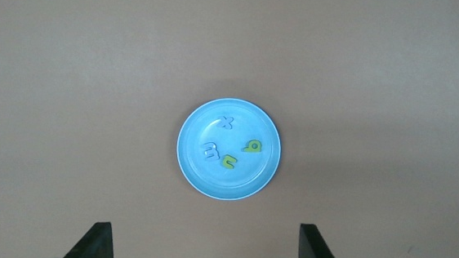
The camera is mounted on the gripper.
- Would you say the blue plate is wider than 30 centimeters? (Y/N)
- N
- Find the depth of the blue plate. In cm, please.
- ~62.9 centimeters
